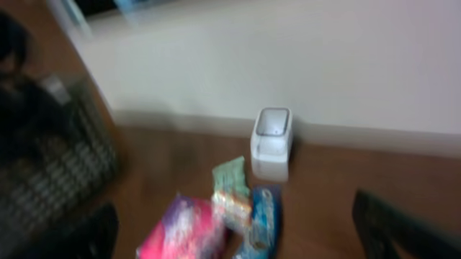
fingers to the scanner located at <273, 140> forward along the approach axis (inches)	15.4
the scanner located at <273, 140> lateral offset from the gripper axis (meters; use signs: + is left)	-0.097
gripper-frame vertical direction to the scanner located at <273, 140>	down
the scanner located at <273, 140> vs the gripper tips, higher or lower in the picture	higher
